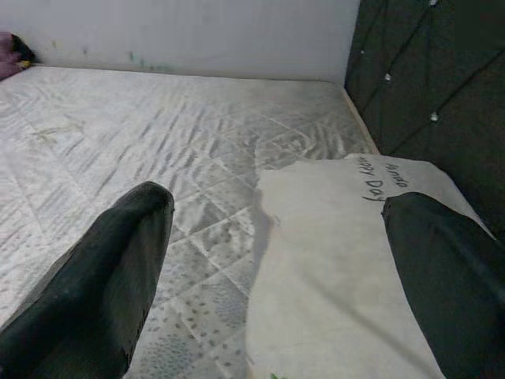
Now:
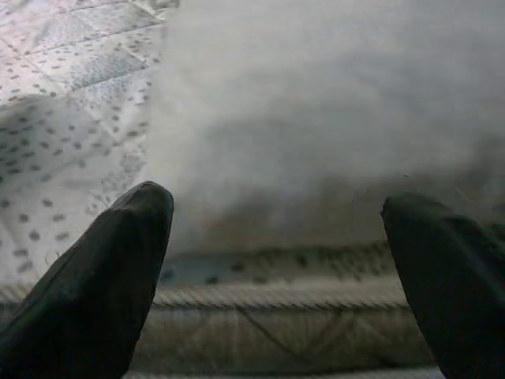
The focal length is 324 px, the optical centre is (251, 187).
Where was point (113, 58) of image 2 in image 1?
[175, 342]
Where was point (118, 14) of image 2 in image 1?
[177, 262]
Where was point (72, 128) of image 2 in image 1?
out of view
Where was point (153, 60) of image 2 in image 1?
[208, 345]
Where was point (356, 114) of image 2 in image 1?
out of view
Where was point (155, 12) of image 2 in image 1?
[208, 258]
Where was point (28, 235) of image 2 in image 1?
out of view
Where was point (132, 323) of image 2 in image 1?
on the gripper
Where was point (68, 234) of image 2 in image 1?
out of view
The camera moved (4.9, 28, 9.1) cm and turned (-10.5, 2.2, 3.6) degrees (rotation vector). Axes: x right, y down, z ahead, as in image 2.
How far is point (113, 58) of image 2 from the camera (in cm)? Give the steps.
In image 1: (175, 342)
Lens distortion: small
Corrected for the turn = (175, 342) rotated by (10.5, -2.2, -3.6) degrees = (175, 280)
Shift in y = 280 − 58 = 222 px
Pixels from centre = 280 − 187 = 93 px
Depth = (focal length × move down − pixels from centre × move ahead) ÷ shift = (324 × 28 − 93 × 9.1) ÷ 222 = (9072 − 846.3) ÷ 222 = 8225.7 ÷ 222 = 37.1 cm
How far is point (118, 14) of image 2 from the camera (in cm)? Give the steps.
In image 1: (177, 262)
Lens distortion: small
Corrected for the turn = (177, 262) rotated by (10.5, -2.2, -3.6) degrees = (169, 207)
Shift in y = 207 − 14 = 193 px
Pixels from centre = 207 − 187 = 20 px
Depth = (focal length × move down − pixels from centre × move ahead) ÷ shift = (324 × 28 − 20 × 9.1) ÷ 193 = (9072 − 182) ÷ 193 = 8890 ÷ 193 = 46.1 cm
